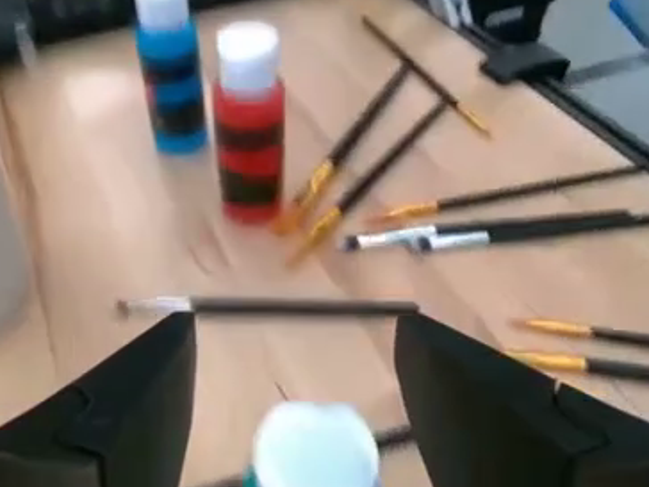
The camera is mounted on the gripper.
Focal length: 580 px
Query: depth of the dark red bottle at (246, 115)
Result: 10.1 inches
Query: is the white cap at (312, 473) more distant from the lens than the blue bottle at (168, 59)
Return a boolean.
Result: false
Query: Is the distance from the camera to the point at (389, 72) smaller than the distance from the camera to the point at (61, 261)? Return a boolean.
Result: false
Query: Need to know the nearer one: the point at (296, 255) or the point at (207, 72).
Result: the point at (296, 255)
